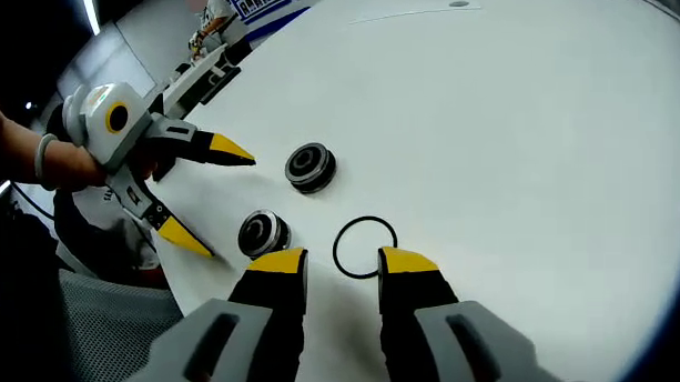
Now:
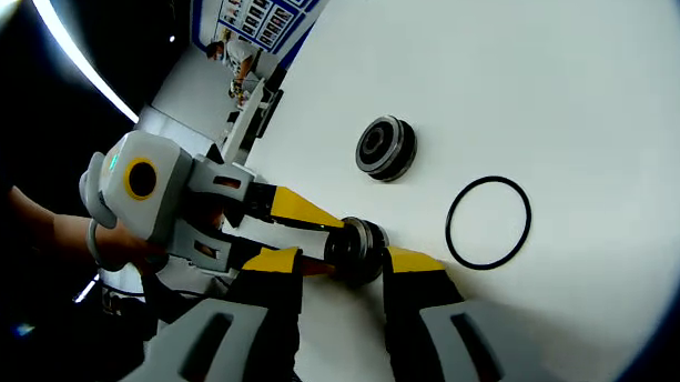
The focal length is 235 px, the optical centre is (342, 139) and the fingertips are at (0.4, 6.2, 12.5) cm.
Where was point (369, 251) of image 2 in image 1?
[275, 240]
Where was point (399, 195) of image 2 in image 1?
[309, 207]
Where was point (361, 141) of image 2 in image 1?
[293, 155]
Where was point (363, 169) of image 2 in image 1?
[288, 177]
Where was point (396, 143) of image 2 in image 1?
[319, 168]
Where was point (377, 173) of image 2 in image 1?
[298, 184]
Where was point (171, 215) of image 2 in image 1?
[125, 154]
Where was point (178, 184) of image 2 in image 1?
[138, 131]
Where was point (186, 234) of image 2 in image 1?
[125, 175]
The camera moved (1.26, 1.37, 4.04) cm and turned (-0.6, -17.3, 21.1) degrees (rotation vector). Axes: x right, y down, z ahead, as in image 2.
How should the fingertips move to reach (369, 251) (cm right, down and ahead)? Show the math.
In image 1: (275, 240)
Lens distortion: too large to triangulate
Estimated depth ≈ 11.6 cm
Right of the camera ≈ 1.4 cm
Down from the camera ≈ 6.0 cm
From the fingertips = (right, down, depth) - fingertips = (1.4, 6.0, 11.6) - (0.4, 6.2, 12.5) = (1.0, -0.2, -0.9) cm
Between the fingers? yes
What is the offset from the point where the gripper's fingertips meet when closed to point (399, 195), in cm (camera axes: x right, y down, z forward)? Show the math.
In image 1: (309, 207)
Lens distortion: small
Without the rotation = (309, 207) rotated by (0.6, 17.3, -21.1) degrees = (406, 200)
Disparity in x = 406 - 399 = 7 px, too small to triangulate
Estimated depth ≈ 13.9 cm
Right of the camera ≈ 3.5 cm
Down from the camera ≈ 3.5 cm
From the fingertips = (right, down, depth) - fingertips = (3.5, 3.5, 13.9) - (0.4, 6.2, 12.5) = (3.1, -2.7, 1.4) cm
Between the fingers? no
